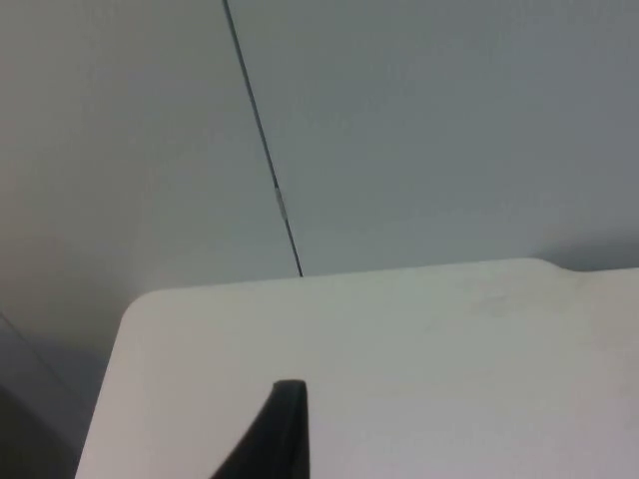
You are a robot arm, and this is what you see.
how far pixel x=412, y=393 from pixel x=578, y=49
I need it in centimeters.
34.8 cm
Please identify which of pixel x=412, y=393 and pixel x=537, y=249 is nearest the camera.
Pixel x=412, y=393
Identify whichever of pixel x=526, y=365 and pixel x=327, y=32 lies farther from the camera.
Pixel x=526, y=365
camera to pixel x=621, y=88 distance pls
I need it in centimeters.
55.2 cm
Hey, which is nearer the camera, pixel x=578, y=49 or pixel x=424, y=178?
Pixel x=578, y=49
Using depth, how far is pixel x=537, y=249 from pixel x=424, y=178 (centimeters)?
18.4 cm
I'm wondering how far pixel x=526, y=365 is from pixel x=327, y=32. I need it in centimeters.
37.3 cm
